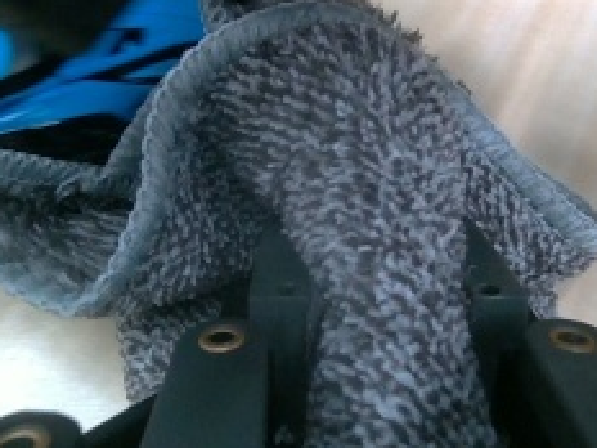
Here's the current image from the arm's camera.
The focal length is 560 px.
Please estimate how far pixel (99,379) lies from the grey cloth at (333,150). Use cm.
Around 6.3 centimetres
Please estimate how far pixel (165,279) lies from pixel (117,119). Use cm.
Around 3.2 centimetres
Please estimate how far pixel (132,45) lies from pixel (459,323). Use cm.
Around 7.8 centimetres
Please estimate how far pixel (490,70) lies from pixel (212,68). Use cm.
Around 10.9 centimetres
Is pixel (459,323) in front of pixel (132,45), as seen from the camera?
Yes
